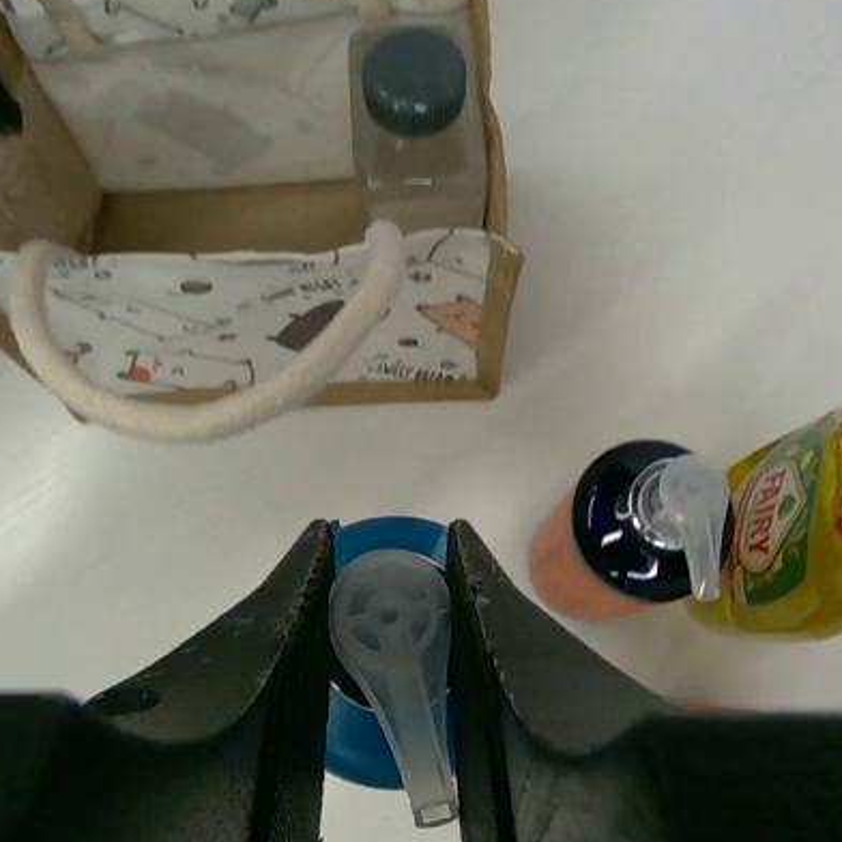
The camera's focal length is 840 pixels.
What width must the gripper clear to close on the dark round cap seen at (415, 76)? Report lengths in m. 0.035 m
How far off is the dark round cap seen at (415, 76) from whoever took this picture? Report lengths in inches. 11.0 in
